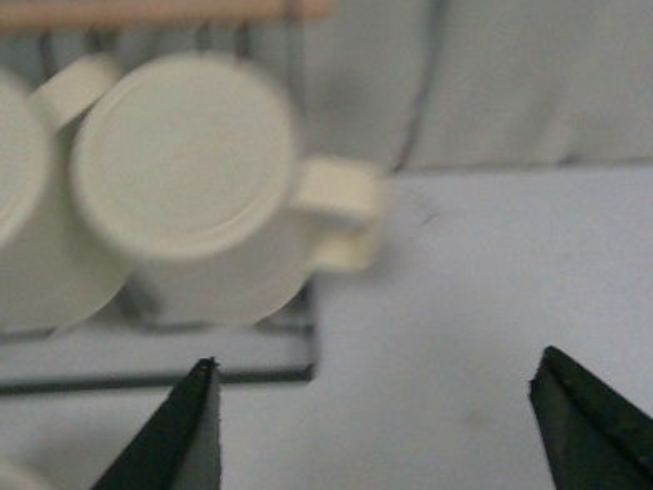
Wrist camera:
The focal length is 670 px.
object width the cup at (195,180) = 3 in
